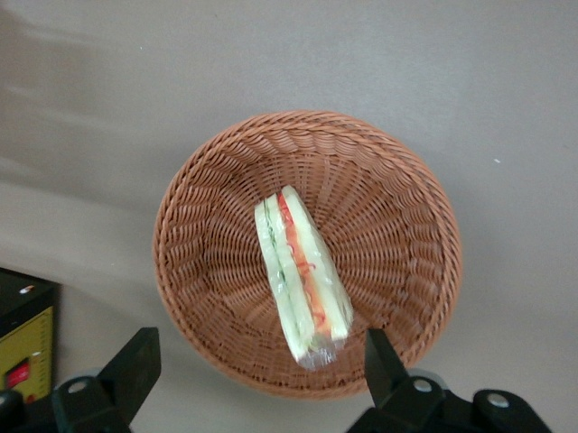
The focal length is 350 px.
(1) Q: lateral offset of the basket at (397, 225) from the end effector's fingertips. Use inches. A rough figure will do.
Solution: 5 inches to the right
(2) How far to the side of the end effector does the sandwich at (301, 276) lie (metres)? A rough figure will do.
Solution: 0.02 metres to the right
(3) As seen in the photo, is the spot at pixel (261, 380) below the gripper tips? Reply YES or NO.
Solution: YES
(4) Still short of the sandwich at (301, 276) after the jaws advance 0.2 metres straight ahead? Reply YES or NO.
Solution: NO
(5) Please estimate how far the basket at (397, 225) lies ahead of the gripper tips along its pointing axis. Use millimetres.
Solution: 193 millimetres
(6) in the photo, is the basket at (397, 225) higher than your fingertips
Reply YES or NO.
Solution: YES
